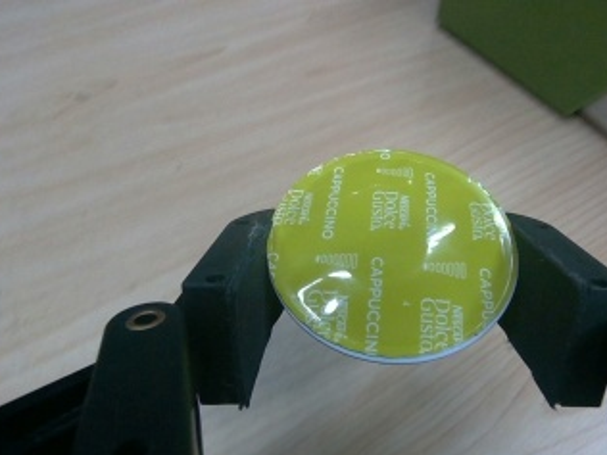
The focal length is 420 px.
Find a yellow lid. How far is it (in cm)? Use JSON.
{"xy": [394, 254], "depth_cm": 9.0}
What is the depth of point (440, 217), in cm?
9.4
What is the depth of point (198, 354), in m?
0.075
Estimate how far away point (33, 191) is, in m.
0.209
